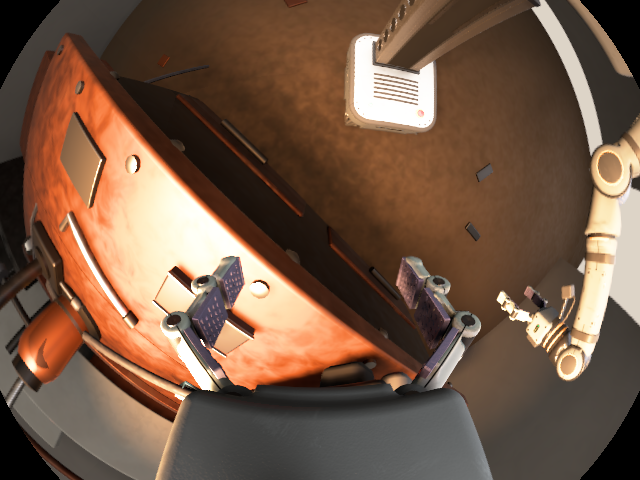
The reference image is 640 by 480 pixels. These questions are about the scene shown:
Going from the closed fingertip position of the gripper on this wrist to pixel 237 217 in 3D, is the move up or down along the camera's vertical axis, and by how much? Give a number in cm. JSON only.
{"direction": "up", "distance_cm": 5.6}

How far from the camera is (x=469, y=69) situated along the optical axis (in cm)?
80.0

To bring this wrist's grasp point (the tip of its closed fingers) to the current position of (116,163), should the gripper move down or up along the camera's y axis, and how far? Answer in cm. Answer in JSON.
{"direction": "up", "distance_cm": 14.8}

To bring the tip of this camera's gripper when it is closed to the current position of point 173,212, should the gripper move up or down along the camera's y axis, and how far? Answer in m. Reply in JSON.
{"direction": "up", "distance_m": 0.061}

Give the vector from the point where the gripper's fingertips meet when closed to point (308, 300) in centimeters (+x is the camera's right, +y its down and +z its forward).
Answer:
(-1.9, 7.5, 18.7)

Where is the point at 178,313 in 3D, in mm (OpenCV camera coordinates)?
(-65, 34, 79)

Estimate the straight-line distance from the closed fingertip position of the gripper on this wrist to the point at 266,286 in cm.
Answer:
18.8

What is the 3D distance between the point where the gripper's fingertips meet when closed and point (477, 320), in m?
0.098

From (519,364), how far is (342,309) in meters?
2.410

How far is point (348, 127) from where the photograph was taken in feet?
3.303

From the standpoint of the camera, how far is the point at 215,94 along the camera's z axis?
90.0 centimetres

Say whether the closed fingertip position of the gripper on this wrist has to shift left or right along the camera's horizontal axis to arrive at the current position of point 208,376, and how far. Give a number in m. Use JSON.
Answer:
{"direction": "left", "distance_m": 0.040}

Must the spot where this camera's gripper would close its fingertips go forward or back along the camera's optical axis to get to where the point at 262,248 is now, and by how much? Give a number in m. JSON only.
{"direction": "forward", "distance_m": 0.175}

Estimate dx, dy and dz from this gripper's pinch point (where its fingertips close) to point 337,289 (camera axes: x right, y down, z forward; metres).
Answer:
(0.052, 0.130, 0.495)

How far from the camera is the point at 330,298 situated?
38.0 cm

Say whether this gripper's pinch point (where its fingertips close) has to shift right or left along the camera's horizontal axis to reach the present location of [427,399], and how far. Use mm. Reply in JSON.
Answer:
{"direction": "right", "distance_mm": 26}

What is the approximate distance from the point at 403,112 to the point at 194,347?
0.998 meters

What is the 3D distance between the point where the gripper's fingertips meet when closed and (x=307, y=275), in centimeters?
23.9

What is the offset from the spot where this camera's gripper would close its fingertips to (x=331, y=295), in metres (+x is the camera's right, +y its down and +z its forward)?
(0.021, 0.084, 0.254)

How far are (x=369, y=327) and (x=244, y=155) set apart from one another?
72.4 centimetres
